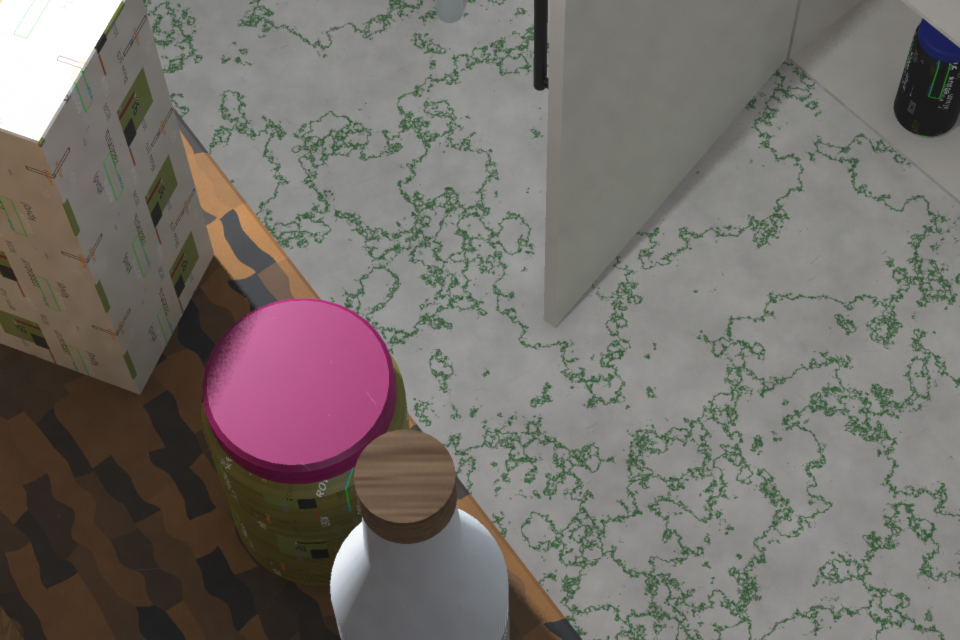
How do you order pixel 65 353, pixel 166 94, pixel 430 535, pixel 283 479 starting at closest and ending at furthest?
pixel 430 535 < pixel 283 479 < pixel 166 94 < pixel 65 353

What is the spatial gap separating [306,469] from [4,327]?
0.20m

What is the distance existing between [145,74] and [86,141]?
45 mm

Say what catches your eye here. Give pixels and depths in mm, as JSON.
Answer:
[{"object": "bottle", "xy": [416, 552], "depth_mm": 604}]

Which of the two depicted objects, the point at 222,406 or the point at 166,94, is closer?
the point at 222,406

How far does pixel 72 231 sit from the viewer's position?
0.73 meters

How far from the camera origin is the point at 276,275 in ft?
2.90

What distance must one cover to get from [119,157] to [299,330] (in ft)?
0.31

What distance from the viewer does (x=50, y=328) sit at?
83.0cm

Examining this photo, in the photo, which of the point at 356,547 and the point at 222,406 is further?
the point at 222,406

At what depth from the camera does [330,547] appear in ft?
2.54

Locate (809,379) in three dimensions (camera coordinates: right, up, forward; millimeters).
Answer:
(315, -57, 1904)

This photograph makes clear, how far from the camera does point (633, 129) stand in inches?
69.98

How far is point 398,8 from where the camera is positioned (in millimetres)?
2113

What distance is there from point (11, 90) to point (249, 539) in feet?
0.69

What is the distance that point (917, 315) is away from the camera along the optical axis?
1.93m

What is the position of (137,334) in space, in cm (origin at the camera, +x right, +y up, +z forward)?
(-14.3, -0.6, 83.0)

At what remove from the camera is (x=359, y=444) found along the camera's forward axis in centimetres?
71.7
